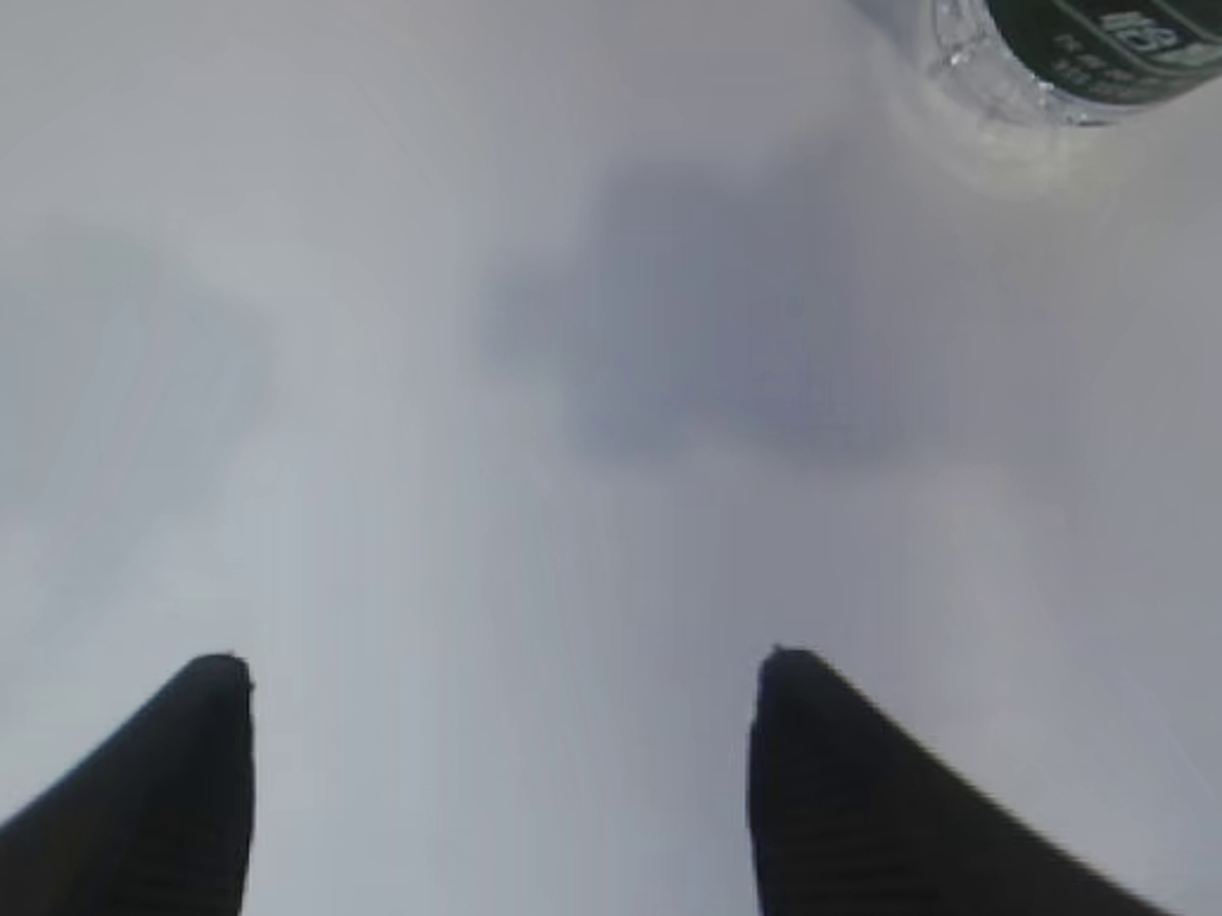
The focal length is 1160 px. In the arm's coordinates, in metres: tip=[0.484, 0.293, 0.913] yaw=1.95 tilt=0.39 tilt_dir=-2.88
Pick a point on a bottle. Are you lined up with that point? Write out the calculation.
Bottle: pixel (1085, 10)
Where the gripper would land: (466, 585)
Error right in the picture ≈ 0.109 m
Error up in the picture ≈ 0.111 m
Picture right, in the arm's axes = (cos(yaw), sin(yaw)) = (cos(1.95), sin(1.95)) = (-0.370, 0.929)
Picture up, in the arm's axes = (-sin(yaw), cos(yaw)) = (-0.929, -0.370)
Move = error right × picture right + error up × picture up = 0.109 × (-0.370, 0.929) + 0.111 × (-0.929, -0.370) = (-0.143, 0.060) m
New position = tip + move = (0.484, 0.293) + (-0.143, 0.060) = (0.341, 0.353) m
Length of the move = √((-0.143)² + 0.060²) = 0.155 m
Lined up (within 0.02 m)? 0.155 ≥ 0.02, so no
